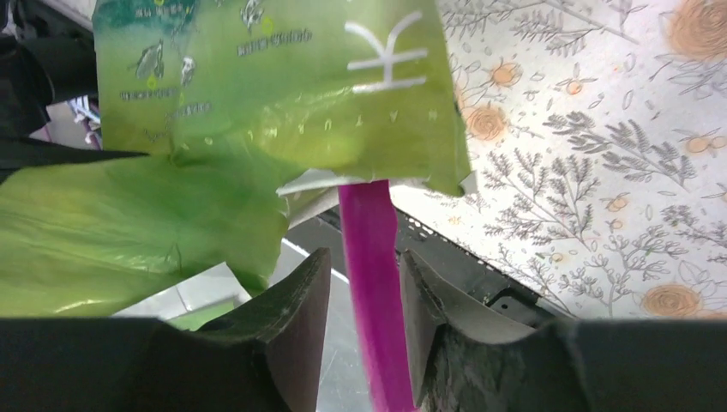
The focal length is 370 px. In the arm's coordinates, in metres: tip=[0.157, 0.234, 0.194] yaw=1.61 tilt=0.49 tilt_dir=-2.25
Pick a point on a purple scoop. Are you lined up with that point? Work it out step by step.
Purple scoop: pixel (370, 249)
Going straight down, the gripper lands at: (454, 115)
Gap right in the image: about 0.005 m (measured parallel to the ground, though from here the point appears left of the landing spot)
Gap up in the image: about 0.009 m (measured parallel to the ground, though from here the point appears below the landing spot)
Image right, in the arm's axes = (cos(yaw), sin(yaw)) = (cos(1.61), sin(1.61)) = (-0.039, 0.999)
Image up, in the arm's axes = (-sin(yaw), cos(yaw)) = (-0.999, -0.039)
Move = gap right * image right + gap up * image up = 0.005 * (-0.039, 0.999) + 0.009 * (-0.999, -0.039) = (-0.009, 0.005) m
New position = tip + move = (0.157, 0.234) + (-0.009, 0.005) = (0.148, 0.239) m
Distance to move = sqrt((-0.009)^2 + 0.005^2) = 0.010 m
Lined up (within 0.02 m)? 0.010 < 0.02, so yes
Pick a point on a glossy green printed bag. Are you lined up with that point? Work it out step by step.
Glossy green printed bag: pixel (275, 86)
Going straight down, the gripper lands at: (454, 115)
Gap right in the image: about -0.049 m
Gap up in the image: about 0.058 m
Image right, in the arm's axes = (cos(yaw), sin(yaw)) = (cos(1.61), sin(1.61)) = (-0.039, 0.999)
Image up, in the arm's axes = (-sin(yaw), cos(yaw)) = (-0.999, -0.039)
Move = gap right * image right + gap up * image up = -0.049 * (-0.039, 0.999) + 0.058 * (-0.999, -0.039) = (-0.056, -0.051) m
New position = tip + move = (0.157, 0.234) + (-0.056, -0.051) = (0.101, 0.183) m
Distance to move = sqrt((-0.056)^2 + (-0.051)^2) = 0.076 m
Lined up (within 0.02 m)? 0.076 >= 0.02, so no
